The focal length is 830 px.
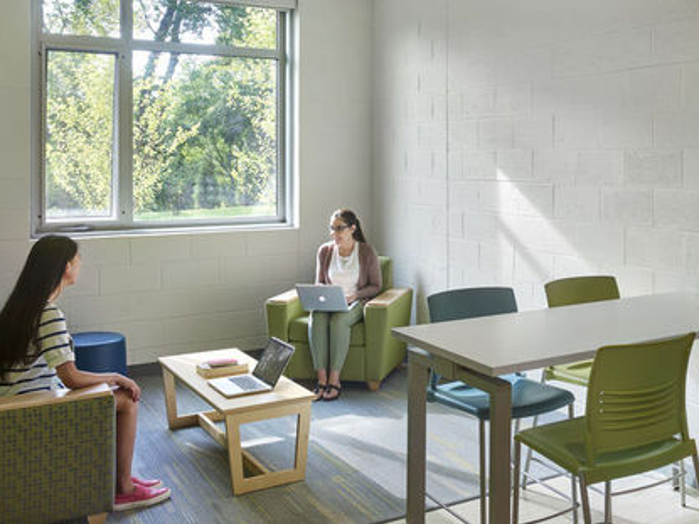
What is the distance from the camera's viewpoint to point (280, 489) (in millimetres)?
3826

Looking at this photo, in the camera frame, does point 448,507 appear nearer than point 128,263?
Yes

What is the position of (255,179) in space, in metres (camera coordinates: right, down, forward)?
(-0.71, -0.63, 6.56)

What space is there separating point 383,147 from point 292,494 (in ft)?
11.1

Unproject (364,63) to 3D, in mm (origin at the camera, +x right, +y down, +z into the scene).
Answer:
(132, -1571, 6633)

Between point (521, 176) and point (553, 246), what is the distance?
0.50m

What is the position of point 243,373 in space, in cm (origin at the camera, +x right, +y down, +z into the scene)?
(-53, 57, 438)

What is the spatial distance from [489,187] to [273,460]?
6.87 feet

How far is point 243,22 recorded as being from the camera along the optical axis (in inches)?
252

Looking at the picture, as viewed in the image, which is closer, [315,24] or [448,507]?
[448,507]

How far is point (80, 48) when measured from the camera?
232 inches

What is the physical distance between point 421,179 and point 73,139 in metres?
2.39

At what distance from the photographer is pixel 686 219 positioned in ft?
11.8

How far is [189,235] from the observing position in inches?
244

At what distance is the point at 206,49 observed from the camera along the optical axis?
6.27m

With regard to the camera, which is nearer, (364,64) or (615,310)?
(615,310)

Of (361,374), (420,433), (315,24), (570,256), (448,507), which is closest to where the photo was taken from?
(420,433)

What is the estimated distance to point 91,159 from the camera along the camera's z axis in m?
6.03

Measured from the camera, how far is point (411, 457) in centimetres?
293

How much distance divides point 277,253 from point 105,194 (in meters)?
1.28

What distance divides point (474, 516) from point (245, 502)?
3.27 feet

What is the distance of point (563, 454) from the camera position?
8.04ft

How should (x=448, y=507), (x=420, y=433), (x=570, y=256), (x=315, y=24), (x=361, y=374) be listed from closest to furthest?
1. (x=420, y=433)
2. (x=448, y=507)
3. (x=570, y=256)
4. (x=361, y=374)
5. (x=315, y=24)
